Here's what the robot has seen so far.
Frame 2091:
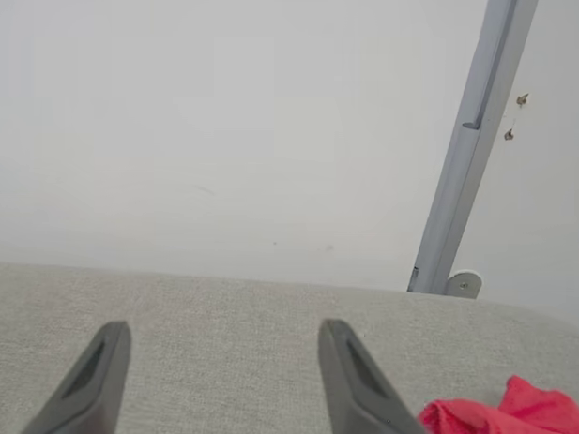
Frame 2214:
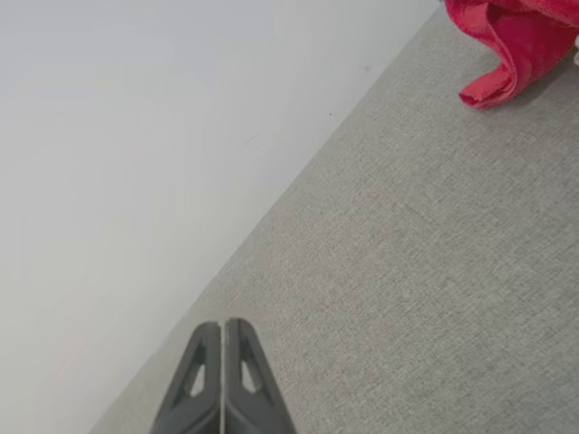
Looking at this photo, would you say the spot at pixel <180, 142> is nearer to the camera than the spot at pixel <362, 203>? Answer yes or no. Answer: no
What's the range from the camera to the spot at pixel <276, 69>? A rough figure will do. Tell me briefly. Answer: Close to 61cm.
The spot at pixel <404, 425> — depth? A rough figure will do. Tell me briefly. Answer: Looks like 19cm.
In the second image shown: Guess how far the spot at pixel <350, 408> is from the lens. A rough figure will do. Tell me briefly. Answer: Maybe 22cm.
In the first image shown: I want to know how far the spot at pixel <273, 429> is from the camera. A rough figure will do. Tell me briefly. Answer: 26cm from the camera.
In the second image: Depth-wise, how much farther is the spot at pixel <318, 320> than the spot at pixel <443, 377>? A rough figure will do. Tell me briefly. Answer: 9cm behind.
